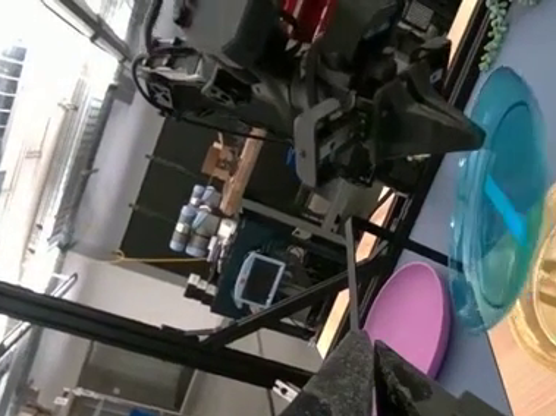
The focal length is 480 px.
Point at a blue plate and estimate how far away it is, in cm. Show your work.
Location: (502, 170)
Opposite edges: (484, 330), (514, 72)
Apparent size = √((514 - 484)² + (330 - 72)²) = 260 px
True size ≈ 15.0 cm
Distance from the camera = focal length × true size / apparent size = 480 × 15.0 / 260 = 27.7 cm
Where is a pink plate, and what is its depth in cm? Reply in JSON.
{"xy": [411, 309], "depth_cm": 60.6}
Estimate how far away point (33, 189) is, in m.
3.809
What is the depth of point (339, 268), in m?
2.918
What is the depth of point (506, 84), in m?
0.275
